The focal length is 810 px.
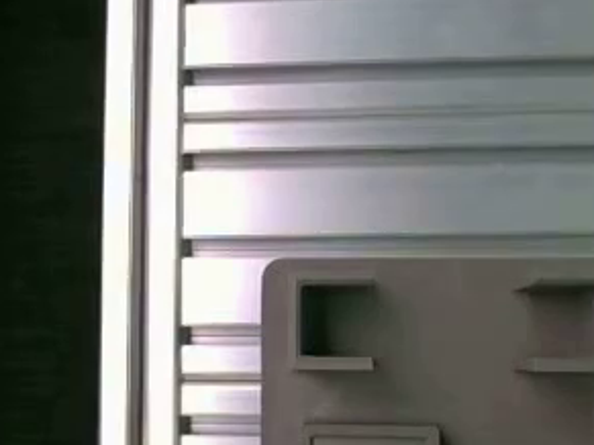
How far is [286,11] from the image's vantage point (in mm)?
396

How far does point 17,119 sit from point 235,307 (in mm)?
1046

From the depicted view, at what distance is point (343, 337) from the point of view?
0.353 m

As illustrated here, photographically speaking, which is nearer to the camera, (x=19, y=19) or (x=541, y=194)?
(x=541, y=194)

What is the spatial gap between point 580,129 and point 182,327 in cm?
20.6

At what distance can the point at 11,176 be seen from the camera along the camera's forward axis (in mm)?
1300

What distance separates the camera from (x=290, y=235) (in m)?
0.384

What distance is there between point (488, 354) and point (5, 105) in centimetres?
114.3

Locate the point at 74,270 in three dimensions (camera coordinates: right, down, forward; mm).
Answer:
(-355, 77, 1275)

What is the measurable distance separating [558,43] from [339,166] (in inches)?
4.52

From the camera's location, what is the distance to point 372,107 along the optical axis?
1.269 ft

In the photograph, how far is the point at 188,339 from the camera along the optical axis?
1.258 feet

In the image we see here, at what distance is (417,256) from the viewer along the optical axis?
1.226ft

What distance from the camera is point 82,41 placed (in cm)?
132.3

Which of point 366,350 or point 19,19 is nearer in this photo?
point 366,350

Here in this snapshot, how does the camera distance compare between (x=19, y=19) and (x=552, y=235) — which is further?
(x=19, y=19)

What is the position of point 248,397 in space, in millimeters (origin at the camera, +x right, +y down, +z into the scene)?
(-23, 82, 374)

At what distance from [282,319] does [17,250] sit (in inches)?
40.71

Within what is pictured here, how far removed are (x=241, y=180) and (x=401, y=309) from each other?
0.098m

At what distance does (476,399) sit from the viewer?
348mm

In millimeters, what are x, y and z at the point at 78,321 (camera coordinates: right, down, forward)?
(-347, 158, 1264)
